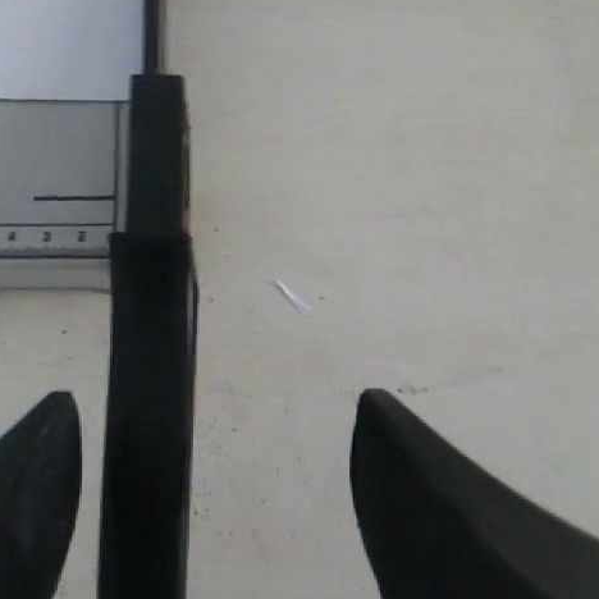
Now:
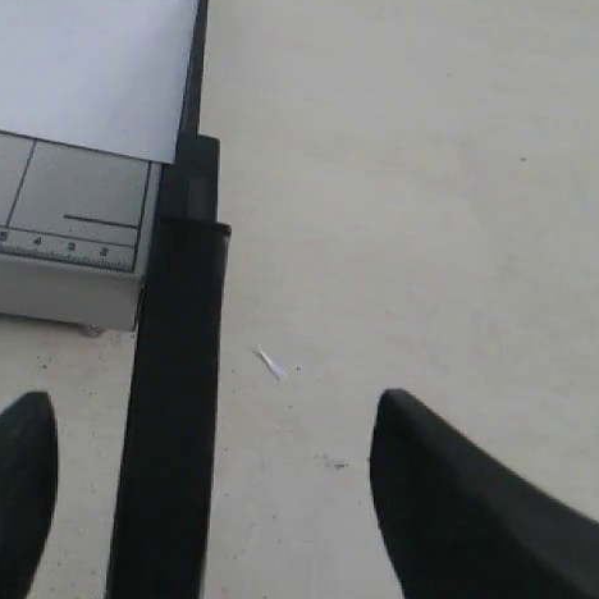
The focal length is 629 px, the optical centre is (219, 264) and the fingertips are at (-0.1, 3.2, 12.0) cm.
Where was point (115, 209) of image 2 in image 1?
[87, 178]
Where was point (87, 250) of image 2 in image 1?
[64, 237]
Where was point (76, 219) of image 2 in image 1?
[47, 200]
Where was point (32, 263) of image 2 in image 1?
[10, 262]
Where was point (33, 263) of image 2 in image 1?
[9, 262]
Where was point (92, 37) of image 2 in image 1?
out of view
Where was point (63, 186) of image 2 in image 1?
[27, 159]
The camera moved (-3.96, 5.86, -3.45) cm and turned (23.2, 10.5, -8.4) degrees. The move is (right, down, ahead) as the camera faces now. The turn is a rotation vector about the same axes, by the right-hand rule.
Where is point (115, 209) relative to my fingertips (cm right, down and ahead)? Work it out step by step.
Match in image 1: (87, 178)
Lens distortion: small
With the camera's turn undone = (87, 178) rotated by (-23.2, -10.5, 8.4) degrees = (-49, 410)
Shift in y = 410 − 209 = 201 px
Pixels from centre = 410 − 264 = 146 px
Depth = (focal length × move down − pixels from centre × move ahead) / shift = (629 × 5.86 − 146 × (-3.45)) / 201 = (3685.94 − (-503.7)) / 201 = 4189.64 / 201 = 20.8 cm
Right of the camera = (x − centre x) × depth / focal length = (115 − 219) × 20.8 / 629 = -3.4 cm
Down from the camera = (y − centre y) × depth / focal length = (209 − 264) × 20.8 / 629 = -1.8 cm
Offset = (right, down, depth) − fingertips = (-3.4, -1.8, 20.8) − (-0.1, 3.2, 12.0) = (-3.3, -5.0, 8.8) cm
Is that point where the fingertips would close? no
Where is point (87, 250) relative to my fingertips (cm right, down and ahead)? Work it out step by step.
Match in image 1: (64, 237)
Lens distortion: small
With the camera's turn undone = (64, 237) rotated by (-23.2, -10.5, 8.4) degrees = (-95, 473)
Shift in y = 473 − 250 = 223 px
Pixels from centre = 473 − 264 = 209 px
Depth = (focal length × move down − pixels from centre × move ahead) / shift = (629 × 5.86 − 209 × (-3.45)) / 223 = (3685.94 − (-721.05)) / 223 = 4406.99 / 223 = 19.8 cm
Right of the camera = (x − centre x) × depth / focal length = (87 − 219) × 19.8 / 629 = -4.2 cm
Down from the camera = (y − centre y) × depth / focal length = (250 − 264) × 19.8 / 629 = -0.4 cm
Offset = (right, down, depth) − fingertips = (-4.2, -0.4, 19.8) − (-0.1, 3.2, 12.0) = (-4.1, -3.6, 7.8) cm
Is that point where the fingertips would close? no
